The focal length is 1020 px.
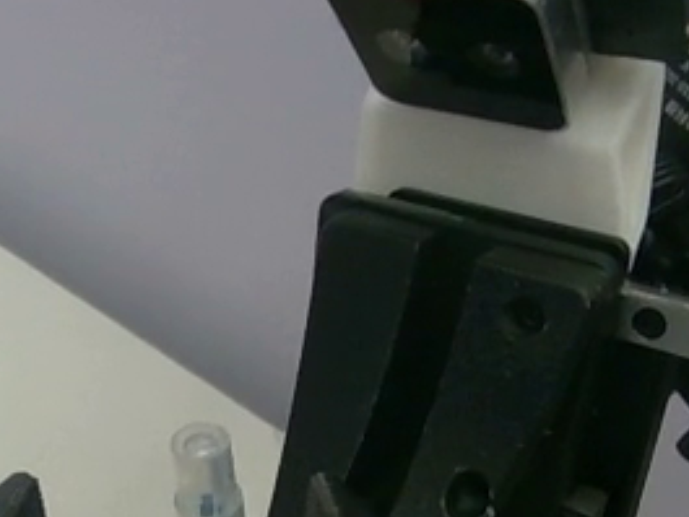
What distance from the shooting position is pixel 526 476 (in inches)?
7.59

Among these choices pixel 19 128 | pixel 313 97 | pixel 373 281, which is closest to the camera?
pixel 373 281

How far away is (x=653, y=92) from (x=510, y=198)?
3.1 centimetres

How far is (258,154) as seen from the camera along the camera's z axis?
757mm

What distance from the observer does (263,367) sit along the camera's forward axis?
32.26 inches

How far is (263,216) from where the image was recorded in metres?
0.773

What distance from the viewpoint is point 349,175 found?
74.4 cm

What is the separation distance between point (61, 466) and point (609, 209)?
1.696ft

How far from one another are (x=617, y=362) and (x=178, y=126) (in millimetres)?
605

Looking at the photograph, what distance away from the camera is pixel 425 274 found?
192mm

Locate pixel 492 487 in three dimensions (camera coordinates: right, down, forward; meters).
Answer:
(0.025, 0.040, 0.177)

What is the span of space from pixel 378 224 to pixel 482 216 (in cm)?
2.2

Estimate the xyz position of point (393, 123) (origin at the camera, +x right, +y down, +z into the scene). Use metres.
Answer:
(0.009, -0.026, 0.205)

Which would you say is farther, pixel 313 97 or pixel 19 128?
pixel 19 128

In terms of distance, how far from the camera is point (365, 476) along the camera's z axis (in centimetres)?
18.9

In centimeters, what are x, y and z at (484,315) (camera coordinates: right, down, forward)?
(2.4, 1.0, 18.1)

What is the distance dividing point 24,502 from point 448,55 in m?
0.109

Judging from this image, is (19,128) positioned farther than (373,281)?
Yes

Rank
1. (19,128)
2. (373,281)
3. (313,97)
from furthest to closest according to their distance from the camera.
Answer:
(19,128), (313,97), (373,281)

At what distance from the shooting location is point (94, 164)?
2.620ft

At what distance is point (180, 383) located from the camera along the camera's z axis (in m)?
0.761

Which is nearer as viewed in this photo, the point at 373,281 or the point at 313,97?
the point at 373,281

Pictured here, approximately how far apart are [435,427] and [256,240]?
23.87 inches
